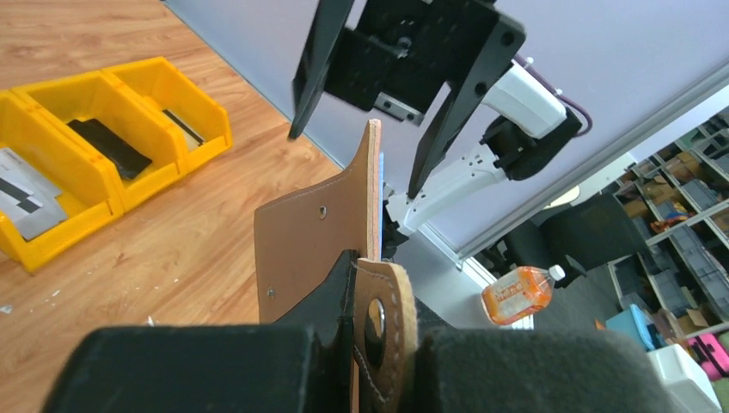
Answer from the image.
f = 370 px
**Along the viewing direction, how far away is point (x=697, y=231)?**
Maybe 164.0 inches.

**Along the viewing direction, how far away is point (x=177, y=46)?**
Maybe 31.1 inches.

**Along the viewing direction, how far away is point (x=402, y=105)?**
Maybe 11.0 inches.

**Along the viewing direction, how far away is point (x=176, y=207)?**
Maybe 22.2 inches.

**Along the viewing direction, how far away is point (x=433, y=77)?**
Maybe 10.5 inches.

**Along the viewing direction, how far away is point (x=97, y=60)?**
Maybe 24.9 inches.

